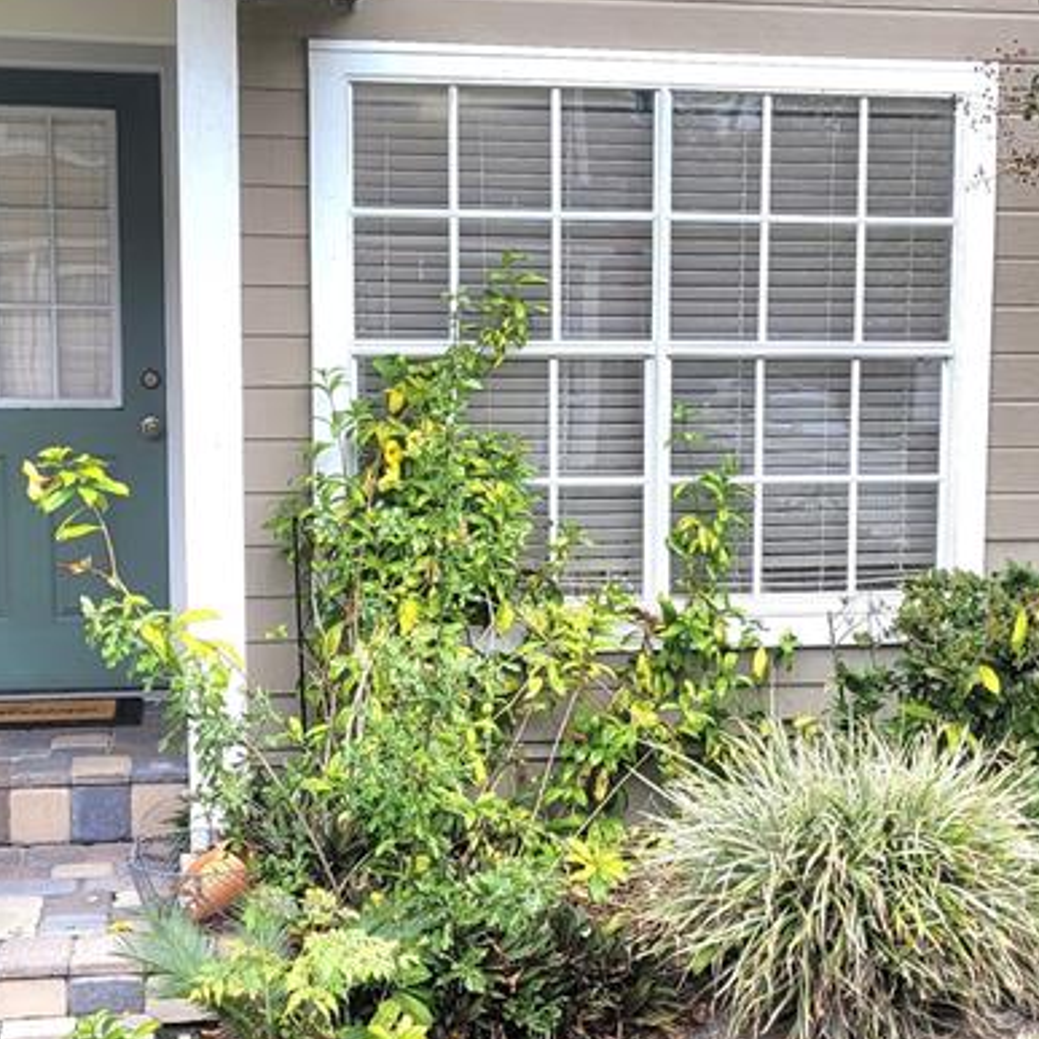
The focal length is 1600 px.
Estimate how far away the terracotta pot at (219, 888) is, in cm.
418.4
